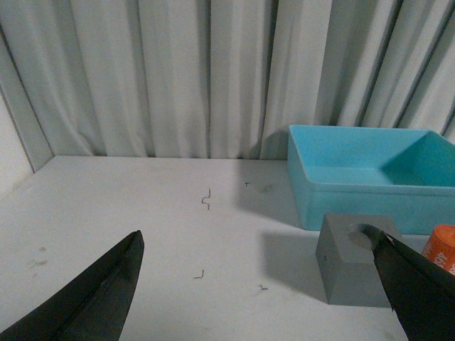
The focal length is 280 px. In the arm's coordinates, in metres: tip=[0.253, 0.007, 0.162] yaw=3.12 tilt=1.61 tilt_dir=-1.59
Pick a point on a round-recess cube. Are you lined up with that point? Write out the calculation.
Round-recess cube: at (355, 259)
Where the gripper would land if lowered straight down: below the picture
Gap right in the picture ≈ 0.144 m
Gap up in the picture ≈ 0.159 m
Picture right, in the arm's axes = (cos(yaw), sin(yaw)) = (cos(3.12), sin(3.12)) = (-1.000, 0.022)
Picture up, in the arm's axes = (-sin(yaw), cos(yaw)) = (-0.022, -1.000)
Move = gap right * picture right + gap up * picture up = 0.144 * (-1.000, 0.022) + 0.159 * (-0.022, -1.000) = (-0.147, -0.156) m
Goal = tip + move = (0.253, 0.007) + (-0.147, -0.156) = (0.106, -0.149) m
Length of the move = sqrt((-0.147)^2 + (-0.156)^2) = 0.214 m
Lined up (within 0.02 m)? 0.214 >= 0.02, so no
